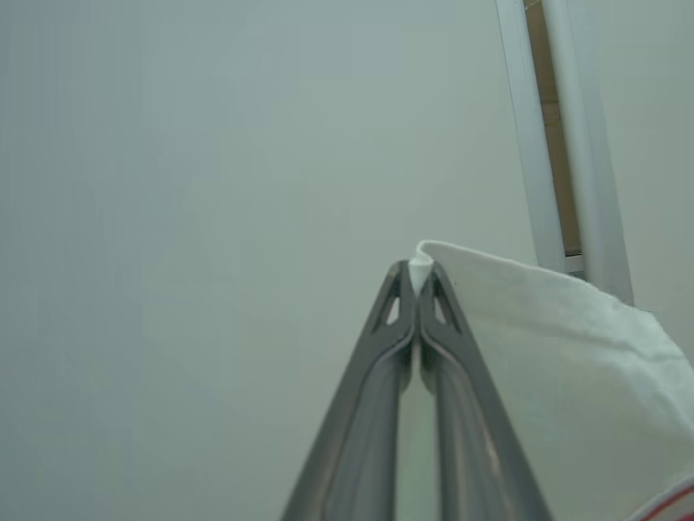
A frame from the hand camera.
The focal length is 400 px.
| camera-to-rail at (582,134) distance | 35.8 cm |
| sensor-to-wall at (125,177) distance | 39.3 cm |
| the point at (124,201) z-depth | 39.2 cm |
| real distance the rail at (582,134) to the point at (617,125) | 3.6 cm |
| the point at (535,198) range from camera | 36.1 cm |
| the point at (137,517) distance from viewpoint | 37.6 cm |
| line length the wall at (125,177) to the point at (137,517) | 30.7 cm |
